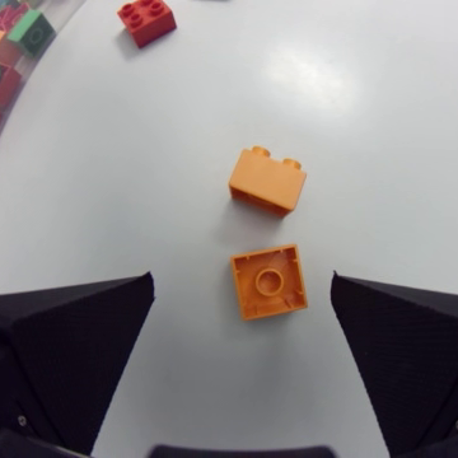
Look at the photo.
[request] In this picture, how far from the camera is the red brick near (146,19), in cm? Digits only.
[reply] 15.5
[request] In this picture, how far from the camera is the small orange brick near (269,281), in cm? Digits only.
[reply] 13.7
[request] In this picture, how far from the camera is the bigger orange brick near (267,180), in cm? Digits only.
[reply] 12.8
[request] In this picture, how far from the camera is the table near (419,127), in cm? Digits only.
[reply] 16.3
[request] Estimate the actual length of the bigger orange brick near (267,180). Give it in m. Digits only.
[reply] 0.031
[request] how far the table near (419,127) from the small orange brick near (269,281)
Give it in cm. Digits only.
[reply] 14.2
